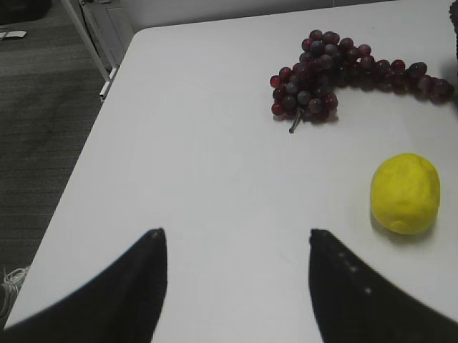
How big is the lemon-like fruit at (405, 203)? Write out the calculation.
Actual span ≈ 7.6 cm
Edges: (405, 153), (405, 234)
Span in pixels = 234 − 153 = 81 px
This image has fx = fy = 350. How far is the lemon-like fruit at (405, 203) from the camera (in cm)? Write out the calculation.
Distance = focal length × actual span ÷ span in pixels = 350 × 7.6 ÷ 81 = 32.8 cm
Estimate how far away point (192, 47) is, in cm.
60.5
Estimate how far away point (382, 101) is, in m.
0.46
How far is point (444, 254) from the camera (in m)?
0.33
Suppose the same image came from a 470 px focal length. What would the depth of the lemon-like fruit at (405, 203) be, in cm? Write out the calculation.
Distance = focal length × actual span ÷ span in pixels = 470 × 7.6 ÷ 81 = 44.1 cm
